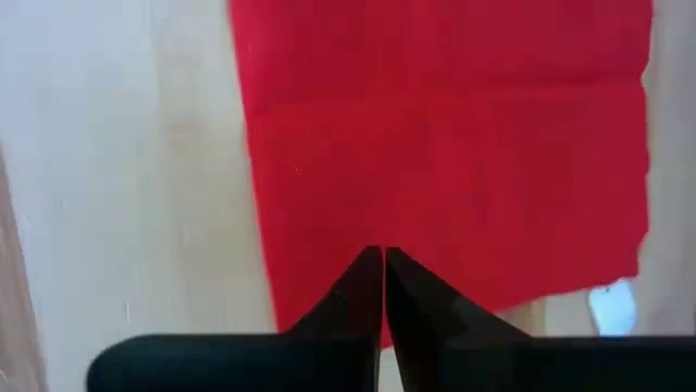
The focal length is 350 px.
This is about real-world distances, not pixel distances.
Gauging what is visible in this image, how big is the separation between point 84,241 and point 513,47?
7.54 inches

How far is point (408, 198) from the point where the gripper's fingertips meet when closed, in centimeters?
5.1

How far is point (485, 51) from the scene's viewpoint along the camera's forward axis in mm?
159

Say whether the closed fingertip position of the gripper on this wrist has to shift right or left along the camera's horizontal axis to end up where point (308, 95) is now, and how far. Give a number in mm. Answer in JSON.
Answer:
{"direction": "left", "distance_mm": 26}

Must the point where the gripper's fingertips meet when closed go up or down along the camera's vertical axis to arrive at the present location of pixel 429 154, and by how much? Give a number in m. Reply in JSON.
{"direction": "up", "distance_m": 0.039}

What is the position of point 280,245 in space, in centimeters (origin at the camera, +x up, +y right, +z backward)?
(-1.8, -2.8, -13.8)

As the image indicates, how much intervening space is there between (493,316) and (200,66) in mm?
117

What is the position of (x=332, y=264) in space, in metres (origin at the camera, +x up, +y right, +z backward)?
(-0.027, -0.008, -0.146)

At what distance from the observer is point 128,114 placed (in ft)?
0.376

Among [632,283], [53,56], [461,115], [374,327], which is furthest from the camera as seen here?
[632,283]

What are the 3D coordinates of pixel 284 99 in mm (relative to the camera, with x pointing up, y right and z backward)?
(37, -25, -132)

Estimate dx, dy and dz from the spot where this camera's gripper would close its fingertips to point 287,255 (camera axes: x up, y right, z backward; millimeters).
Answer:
(-3, -35, -30)

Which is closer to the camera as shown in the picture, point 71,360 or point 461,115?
point 71,360

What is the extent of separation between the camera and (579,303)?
0.679 ft

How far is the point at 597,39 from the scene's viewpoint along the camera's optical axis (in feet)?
0.601

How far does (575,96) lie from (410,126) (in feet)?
0.328

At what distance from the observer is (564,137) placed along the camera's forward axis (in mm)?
183

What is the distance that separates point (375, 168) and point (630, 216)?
0.174m

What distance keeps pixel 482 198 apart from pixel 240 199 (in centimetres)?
11.0

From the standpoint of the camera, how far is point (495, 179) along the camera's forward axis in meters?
0.169

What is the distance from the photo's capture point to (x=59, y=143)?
110mm

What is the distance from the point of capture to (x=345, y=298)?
7.0cm

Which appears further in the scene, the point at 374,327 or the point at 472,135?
the point at 472,135

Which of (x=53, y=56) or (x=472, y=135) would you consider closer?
(x=53, y=56)

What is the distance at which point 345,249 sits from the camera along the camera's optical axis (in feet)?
0.482

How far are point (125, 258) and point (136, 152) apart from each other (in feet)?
0.120

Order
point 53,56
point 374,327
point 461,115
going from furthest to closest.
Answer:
point 461,115, point 53,56, point 374,327
